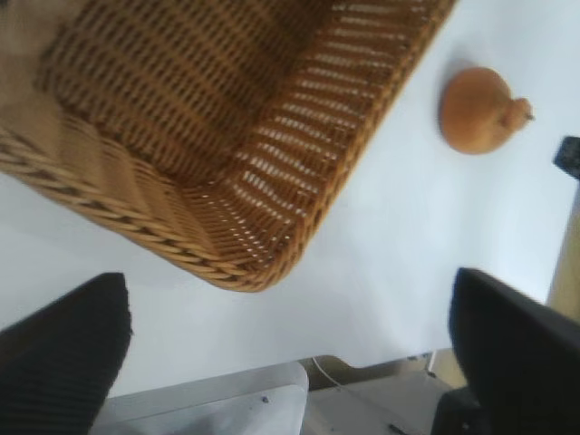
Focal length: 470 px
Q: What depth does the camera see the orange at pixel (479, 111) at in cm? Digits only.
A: 45.7
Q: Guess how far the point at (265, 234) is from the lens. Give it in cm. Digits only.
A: 28.3
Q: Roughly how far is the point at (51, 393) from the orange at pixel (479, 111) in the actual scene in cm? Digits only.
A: 45.0
